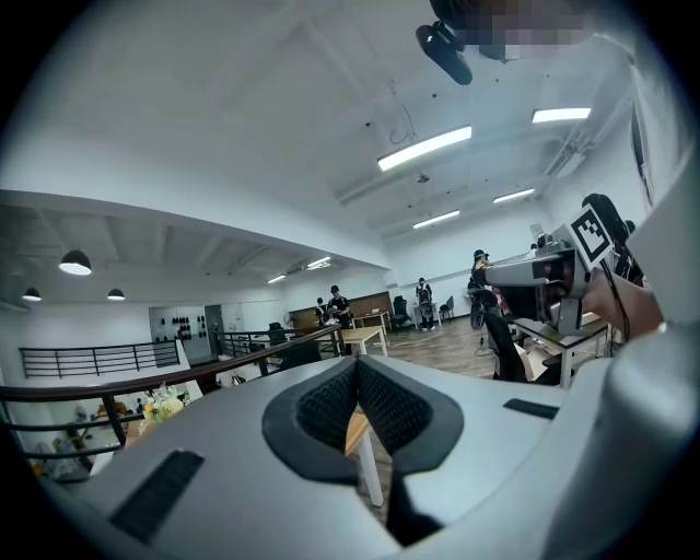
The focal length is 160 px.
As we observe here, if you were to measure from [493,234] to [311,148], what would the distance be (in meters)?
5.870

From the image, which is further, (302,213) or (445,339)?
(445,339)

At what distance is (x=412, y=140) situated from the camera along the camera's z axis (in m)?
2.316

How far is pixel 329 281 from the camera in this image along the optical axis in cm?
699.6

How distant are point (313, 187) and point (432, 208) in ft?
11.628

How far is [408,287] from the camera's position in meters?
5.819

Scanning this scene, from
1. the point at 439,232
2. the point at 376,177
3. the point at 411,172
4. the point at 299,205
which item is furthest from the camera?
the point at 439,232

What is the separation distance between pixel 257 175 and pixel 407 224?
4.625 meters

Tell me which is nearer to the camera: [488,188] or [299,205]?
[299,205]

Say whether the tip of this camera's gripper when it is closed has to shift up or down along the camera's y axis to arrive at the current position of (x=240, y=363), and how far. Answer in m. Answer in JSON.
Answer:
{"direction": "down", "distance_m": 0.682}

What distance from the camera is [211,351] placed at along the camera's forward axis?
5840mm

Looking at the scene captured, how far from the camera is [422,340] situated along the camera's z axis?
402.1 cm

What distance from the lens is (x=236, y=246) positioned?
4.508 metres

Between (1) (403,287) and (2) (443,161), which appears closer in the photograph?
(2) (443,161)

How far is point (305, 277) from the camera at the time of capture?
735.2 cm

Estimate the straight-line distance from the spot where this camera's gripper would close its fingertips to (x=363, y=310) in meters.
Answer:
6.579

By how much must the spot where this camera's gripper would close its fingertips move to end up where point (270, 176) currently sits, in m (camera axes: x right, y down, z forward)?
(-1.135, -1.433, 1.806)

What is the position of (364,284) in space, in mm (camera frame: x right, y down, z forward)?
(455, 297, 6521)

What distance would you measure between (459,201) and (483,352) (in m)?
4.301

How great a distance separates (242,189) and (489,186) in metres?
5.749

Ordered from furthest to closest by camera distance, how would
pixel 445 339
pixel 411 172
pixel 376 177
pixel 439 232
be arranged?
pixel 439 232 > pixel 445 339 > pixel 376 177 > pixel 411 172

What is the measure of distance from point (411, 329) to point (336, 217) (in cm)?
443.7

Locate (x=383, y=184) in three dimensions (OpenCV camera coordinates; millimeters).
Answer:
(615, -1914, 3101)

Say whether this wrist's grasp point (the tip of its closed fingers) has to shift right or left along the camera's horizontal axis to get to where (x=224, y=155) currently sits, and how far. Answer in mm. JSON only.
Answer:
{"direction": "left", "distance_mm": 1445}

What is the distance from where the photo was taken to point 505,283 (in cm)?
16.4

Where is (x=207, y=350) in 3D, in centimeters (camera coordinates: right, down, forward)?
(-663.3, 333.1, 570.1)

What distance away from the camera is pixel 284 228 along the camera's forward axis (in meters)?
2.004
